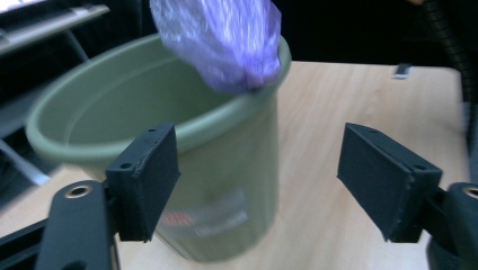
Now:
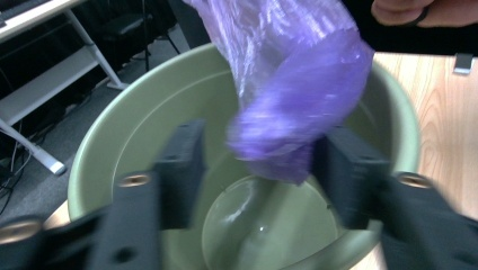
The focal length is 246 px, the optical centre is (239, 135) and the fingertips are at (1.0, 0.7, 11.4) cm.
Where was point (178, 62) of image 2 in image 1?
[129, 51]
